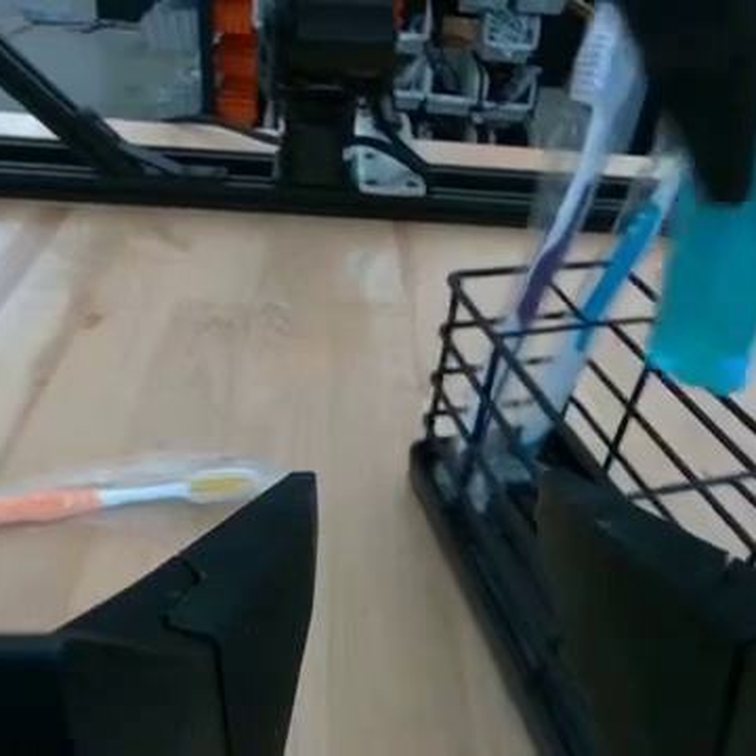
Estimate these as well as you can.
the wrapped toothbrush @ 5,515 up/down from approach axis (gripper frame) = 3.4 in down.
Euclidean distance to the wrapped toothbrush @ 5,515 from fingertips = 8.6 in.
